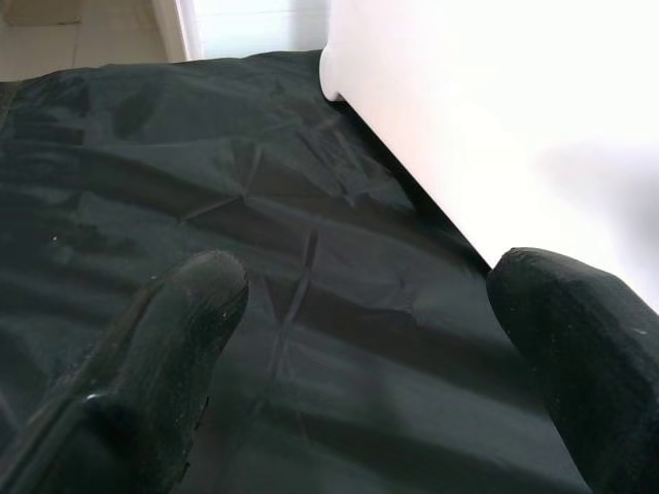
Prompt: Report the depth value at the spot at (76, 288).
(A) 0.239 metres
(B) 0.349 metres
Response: A

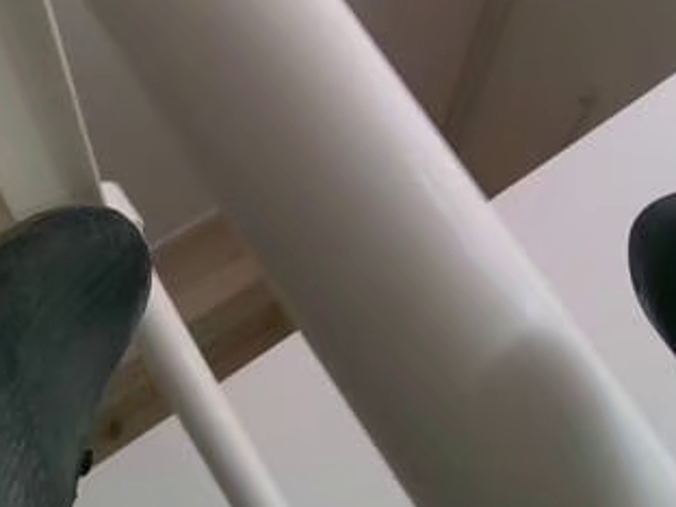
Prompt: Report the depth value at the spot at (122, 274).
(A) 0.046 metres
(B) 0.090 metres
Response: B

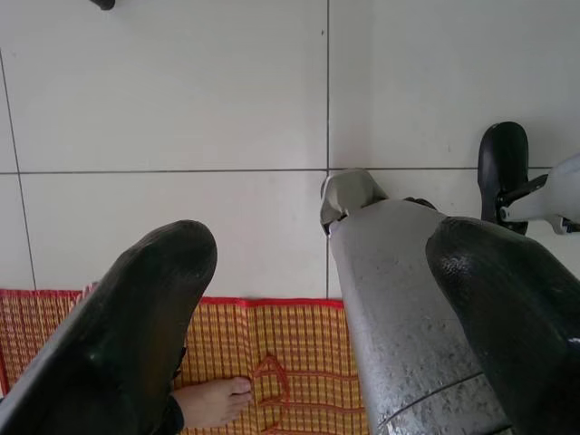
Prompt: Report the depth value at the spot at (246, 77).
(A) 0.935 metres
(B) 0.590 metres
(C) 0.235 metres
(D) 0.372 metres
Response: B

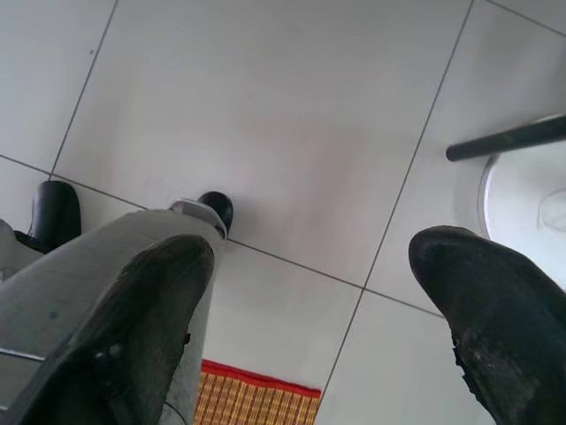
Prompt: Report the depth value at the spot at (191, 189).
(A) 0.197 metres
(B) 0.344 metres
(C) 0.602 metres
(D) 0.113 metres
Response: C

